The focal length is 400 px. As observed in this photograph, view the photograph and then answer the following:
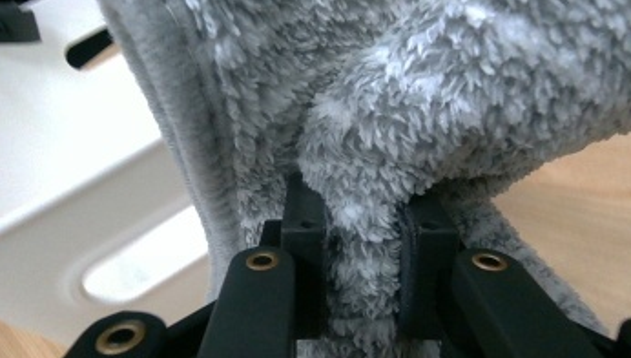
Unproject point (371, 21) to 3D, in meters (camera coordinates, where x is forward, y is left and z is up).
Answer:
(0.085, -0.012, 0.034)

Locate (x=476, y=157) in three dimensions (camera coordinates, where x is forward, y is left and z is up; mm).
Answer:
(84, -34, 4)

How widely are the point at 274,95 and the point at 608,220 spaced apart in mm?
220

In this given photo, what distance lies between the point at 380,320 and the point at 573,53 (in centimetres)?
6.4

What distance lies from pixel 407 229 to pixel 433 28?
0.040m

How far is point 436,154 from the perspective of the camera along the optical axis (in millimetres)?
81

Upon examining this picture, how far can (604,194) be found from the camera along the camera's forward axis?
23.0 cm

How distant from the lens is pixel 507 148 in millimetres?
81

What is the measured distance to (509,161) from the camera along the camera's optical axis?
85 millimetres

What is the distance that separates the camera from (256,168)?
96 millimetres

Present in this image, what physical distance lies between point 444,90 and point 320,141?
29 millimetres

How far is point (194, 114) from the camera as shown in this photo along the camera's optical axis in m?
0.085

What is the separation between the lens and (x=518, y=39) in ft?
0.237

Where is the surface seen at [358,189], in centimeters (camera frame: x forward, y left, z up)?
(8.7, -0.9, -0.2)

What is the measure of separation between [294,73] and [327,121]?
0.013m

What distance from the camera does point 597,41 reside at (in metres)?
0.070

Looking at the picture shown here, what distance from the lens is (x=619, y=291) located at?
19.5 cm

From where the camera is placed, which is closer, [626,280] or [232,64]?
[232,64]

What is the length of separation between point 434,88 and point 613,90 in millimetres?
32

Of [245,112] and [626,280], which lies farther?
[626,280]
